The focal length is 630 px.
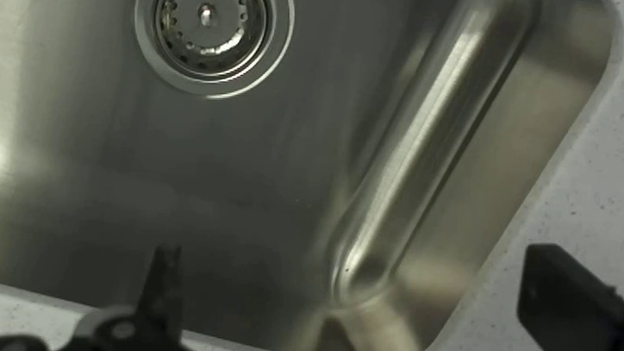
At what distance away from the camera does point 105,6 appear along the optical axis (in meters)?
0.442

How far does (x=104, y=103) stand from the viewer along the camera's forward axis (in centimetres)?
46.9

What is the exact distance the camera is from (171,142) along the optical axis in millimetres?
493

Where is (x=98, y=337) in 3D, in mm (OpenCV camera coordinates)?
(-38, 29, 109)

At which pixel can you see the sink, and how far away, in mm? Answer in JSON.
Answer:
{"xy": [60, 132], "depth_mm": 469}

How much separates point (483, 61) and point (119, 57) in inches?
10.48

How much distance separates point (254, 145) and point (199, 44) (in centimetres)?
9.1

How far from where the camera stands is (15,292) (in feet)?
1.132

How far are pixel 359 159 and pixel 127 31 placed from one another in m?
0.210

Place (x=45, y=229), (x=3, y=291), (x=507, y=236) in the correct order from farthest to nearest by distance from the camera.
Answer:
(x=45, y=229) > (x=507, y=236) > (x=3, y=291)

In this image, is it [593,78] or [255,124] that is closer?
[593,78]

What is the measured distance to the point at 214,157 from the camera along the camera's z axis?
1.656 feet

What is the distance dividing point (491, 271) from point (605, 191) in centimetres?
7.8

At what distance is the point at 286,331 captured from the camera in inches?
19.59

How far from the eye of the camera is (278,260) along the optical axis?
53.8cm

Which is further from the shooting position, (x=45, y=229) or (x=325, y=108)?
(x=325, y=108)

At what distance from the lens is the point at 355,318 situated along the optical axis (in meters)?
0.520

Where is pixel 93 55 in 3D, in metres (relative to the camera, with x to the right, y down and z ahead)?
(-0.162, -0.089, 0.454)
